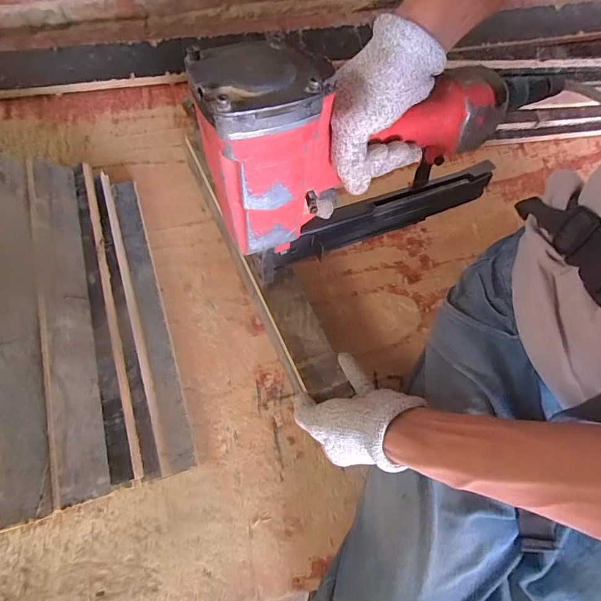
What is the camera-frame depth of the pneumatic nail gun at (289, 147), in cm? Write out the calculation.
Edges: (199, 137), (563, 89)
True size parallel to the image plane ≈ 33.0 cm
Size in the image = √((563 − 199)² + (137 − 89)²) = 367 px
Focal length ≈ 400 px
Distance = focal length × true size ÷ size in the image = 400 × 33.0 ÷ 367 = 36.0 cm
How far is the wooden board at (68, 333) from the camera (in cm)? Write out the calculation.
Edges: (45, 162), (83, 501)
True size parallel to the image plane ≈ 35.2 cm
Size in the image = √((83 − 45)² + (501 − 162)²) = 341 px
Distance = focal length × true size ÷ size in the image = 400 × 35.2 ÷ 341 = 41.3 cm
